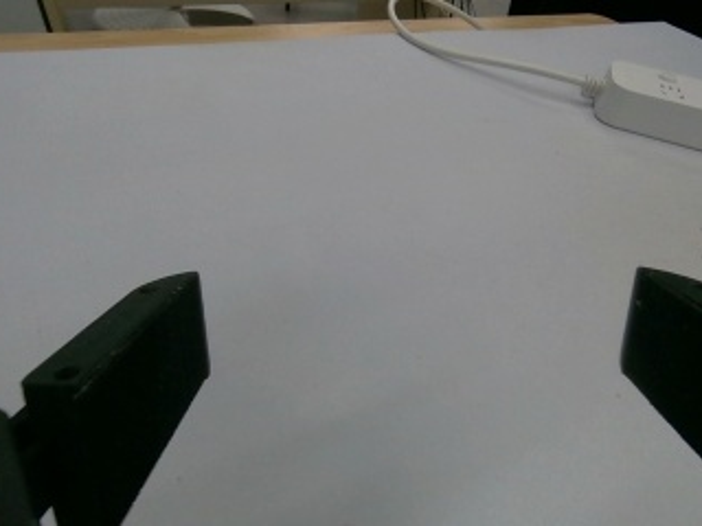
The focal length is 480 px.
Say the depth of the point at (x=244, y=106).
13.2 inches
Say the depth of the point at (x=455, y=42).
18.5 inches
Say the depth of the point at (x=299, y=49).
16.5 inches
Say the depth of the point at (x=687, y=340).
3.1 inches
